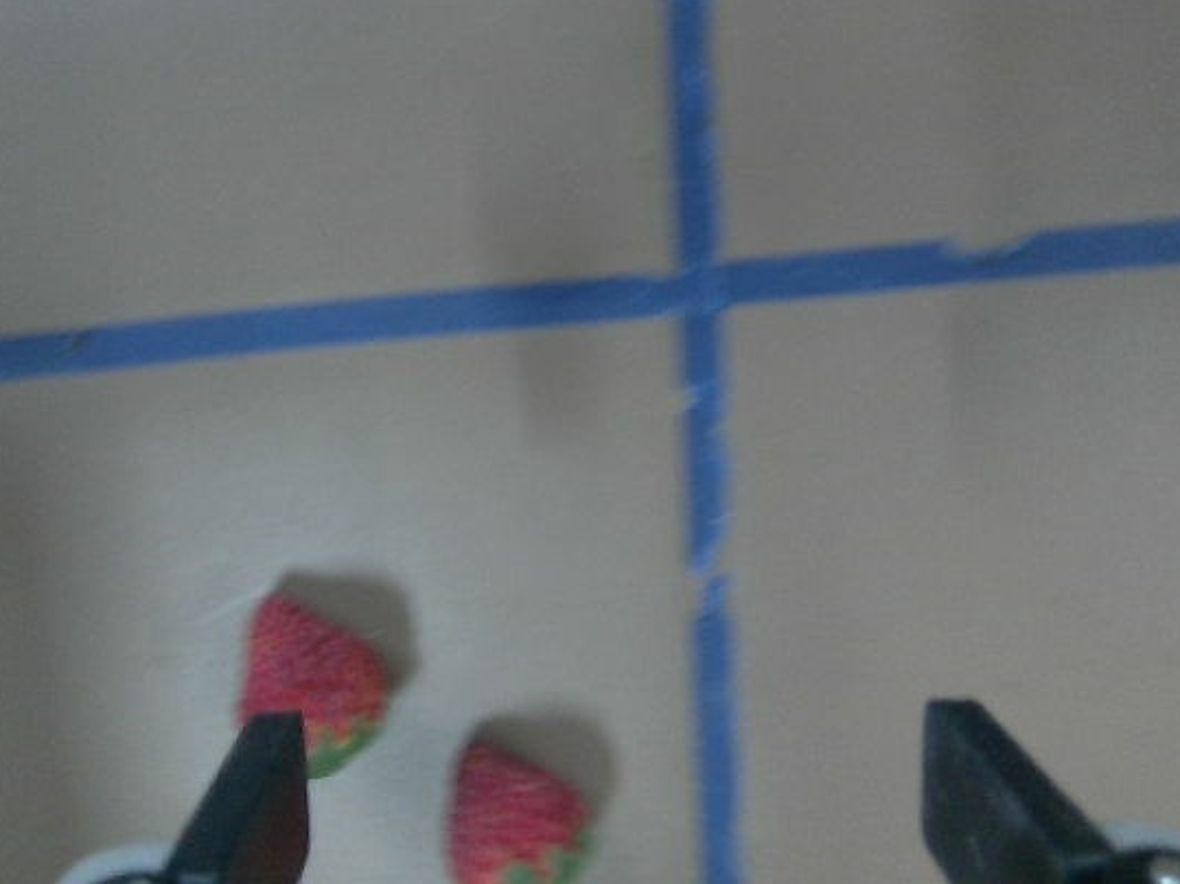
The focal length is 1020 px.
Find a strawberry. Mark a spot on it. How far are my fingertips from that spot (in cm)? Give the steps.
Where the fingertips would meet: pixel (608, 728), depth: about 16.0 cm
Strawberry: pixel (305, 666), depth: about 22.3 cm
Forward = object depth - fingertip depth = 22.3 - 16.0 = 6.3 cm
Right of the fingertips: about -6.2 cm
Down from the fingertips: about 0.9 cm
Straight-line distance = sqrt(forward^2 + right^2 + down^2) = sqrt(6.3^2 + (-6.2)^2 + 0.9^2) = 8.9 cm
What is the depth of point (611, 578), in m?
0.23
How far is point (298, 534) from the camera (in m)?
0.23
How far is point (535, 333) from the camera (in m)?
0.22
